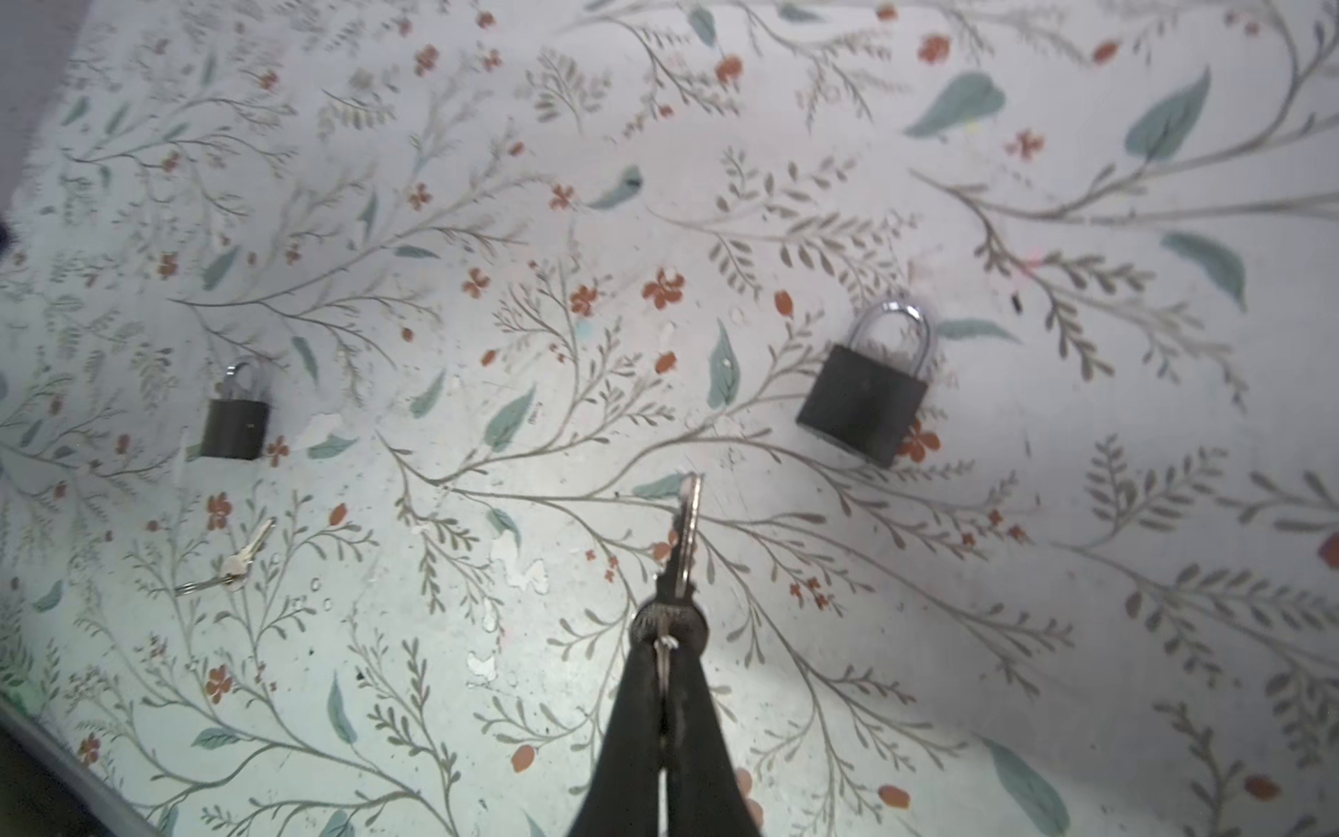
Listing them left to right as the camera sees them, which should I name first, the dark grey metal padlock near (862,402) or the black padlock near (239,416)?
the black padlock

After a quarter turn clockwise, is the dark grey metal padlock near (862,402) below or above the black padlock near (239,416)?
below

If a sensor reports each object's distance from the lens in meters, which reading would be lower, the black padlock near (239,416) or the dark grey metal padlock near (862,402)?
the dark grey metal padlock

Would a camera move just long enough to touch the black padlock near (239,416) be too short to touch the dark grey metal padlock near (862,402)?
no

